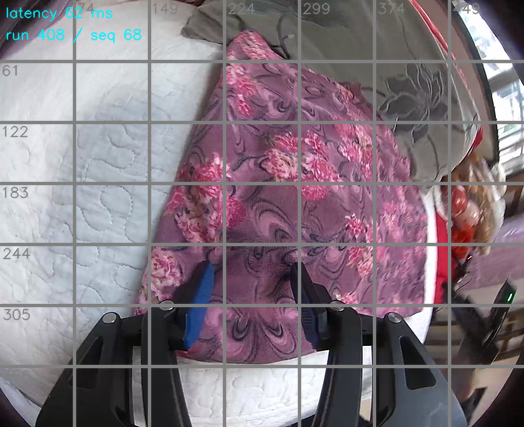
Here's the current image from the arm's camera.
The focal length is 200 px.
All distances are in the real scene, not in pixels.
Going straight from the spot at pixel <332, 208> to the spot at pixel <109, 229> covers 6.0 inches.
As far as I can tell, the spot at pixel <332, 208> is 5.8 inches from the camera.
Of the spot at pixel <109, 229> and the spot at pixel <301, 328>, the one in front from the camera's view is the spot at pixel <109, 229>.
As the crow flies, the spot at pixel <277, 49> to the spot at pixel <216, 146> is 6.6 inches.
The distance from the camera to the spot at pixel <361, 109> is 8.7 inches.
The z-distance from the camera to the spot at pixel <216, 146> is 4.9 inches.
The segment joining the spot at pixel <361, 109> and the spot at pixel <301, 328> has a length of 10.5 inches.
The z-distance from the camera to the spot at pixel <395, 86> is 8.0 inches.
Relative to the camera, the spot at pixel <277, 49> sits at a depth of 6.9 inches.
